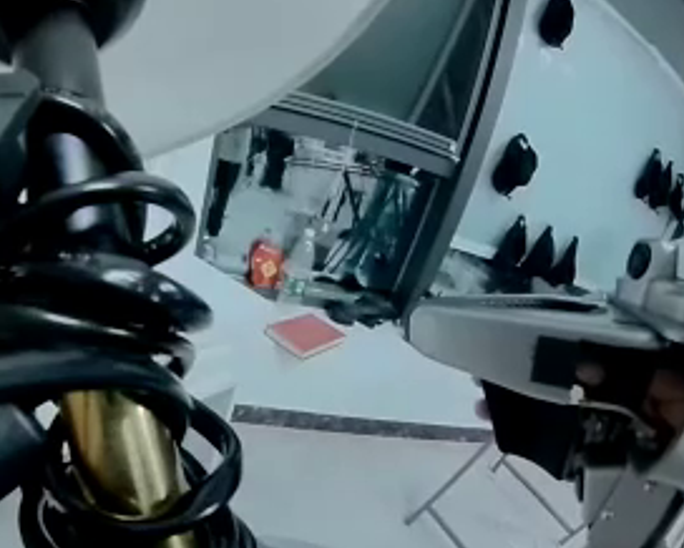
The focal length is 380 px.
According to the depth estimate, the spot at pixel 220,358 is 0.56 meters from the camera.
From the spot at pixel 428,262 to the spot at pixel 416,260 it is 0.07 meters.
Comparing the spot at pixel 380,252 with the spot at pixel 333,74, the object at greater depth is the spot at pixel 380,252.
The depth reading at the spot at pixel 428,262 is 1.58 meters.
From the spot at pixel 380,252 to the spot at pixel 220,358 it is 1.23 meters.
